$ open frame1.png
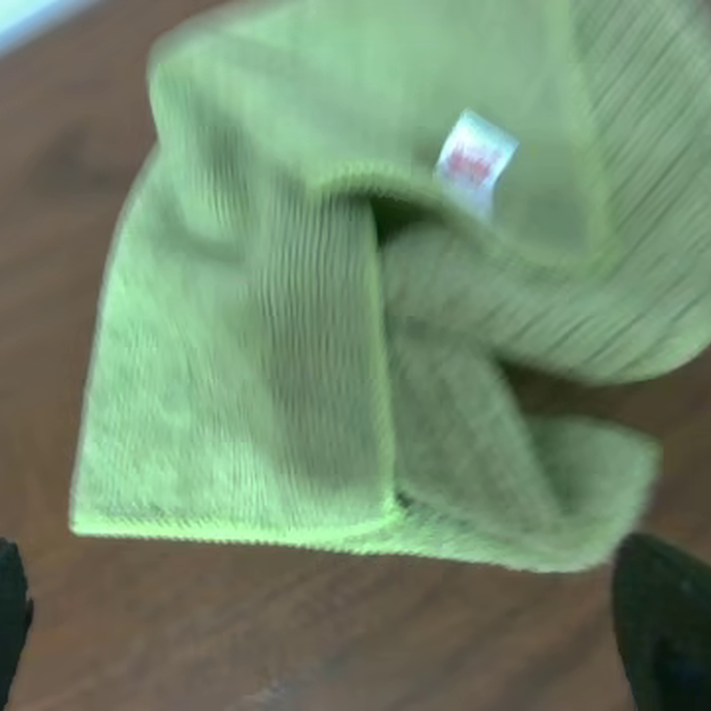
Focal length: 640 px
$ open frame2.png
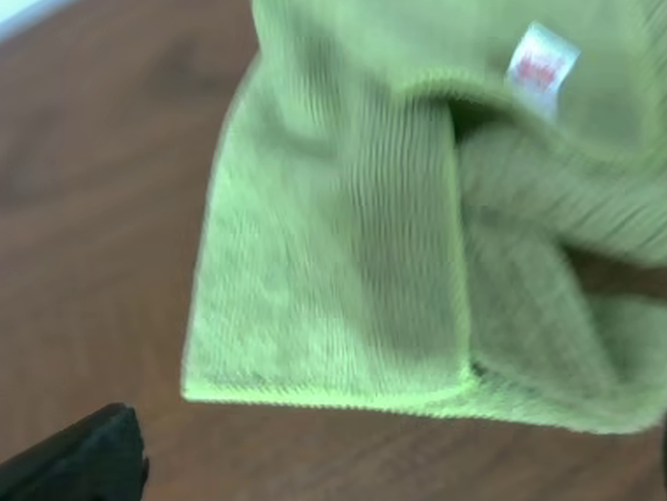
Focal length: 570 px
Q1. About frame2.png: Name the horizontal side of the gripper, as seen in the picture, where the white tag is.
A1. right

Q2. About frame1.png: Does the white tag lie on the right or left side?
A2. right

